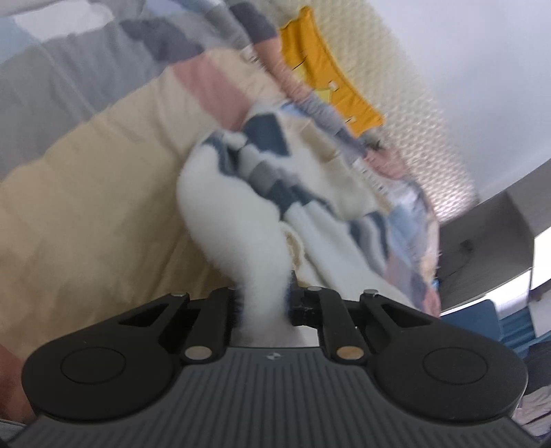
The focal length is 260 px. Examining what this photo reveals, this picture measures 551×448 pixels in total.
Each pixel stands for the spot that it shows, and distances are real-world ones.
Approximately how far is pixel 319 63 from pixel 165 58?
0.773 m

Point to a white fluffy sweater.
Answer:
(227,207)

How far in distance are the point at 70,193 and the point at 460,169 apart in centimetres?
171.3

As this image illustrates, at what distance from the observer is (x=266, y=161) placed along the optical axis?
370 millimetres

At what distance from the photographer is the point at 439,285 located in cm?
162.7

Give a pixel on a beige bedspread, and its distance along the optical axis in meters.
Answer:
[86,214], 0.189 meters

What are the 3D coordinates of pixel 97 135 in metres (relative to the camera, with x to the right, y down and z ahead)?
(-0.201, -0.090, 0.227)

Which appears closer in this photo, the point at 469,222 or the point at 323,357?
the point at 323,357

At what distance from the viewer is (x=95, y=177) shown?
210mm

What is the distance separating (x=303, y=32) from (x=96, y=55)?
35.15 inches

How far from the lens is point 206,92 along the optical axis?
1.424ft

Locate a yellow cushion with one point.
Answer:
[327, 83]

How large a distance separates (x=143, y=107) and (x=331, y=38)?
3.485 ft

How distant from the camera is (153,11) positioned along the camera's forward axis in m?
0.416

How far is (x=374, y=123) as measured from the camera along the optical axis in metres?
1.090

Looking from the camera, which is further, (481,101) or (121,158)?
(481,101)

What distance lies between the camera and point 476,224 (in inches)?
58.02

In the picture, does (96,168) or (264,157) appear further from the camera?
(264,157)

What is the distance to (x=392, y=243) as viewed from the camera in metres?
0.860

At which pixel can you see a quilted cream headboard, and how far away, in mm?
[406, 114], 1139 mm

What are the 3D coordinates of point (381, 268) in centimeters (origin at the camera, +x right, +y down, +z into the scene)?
(23.0, 11.5, 52.3)
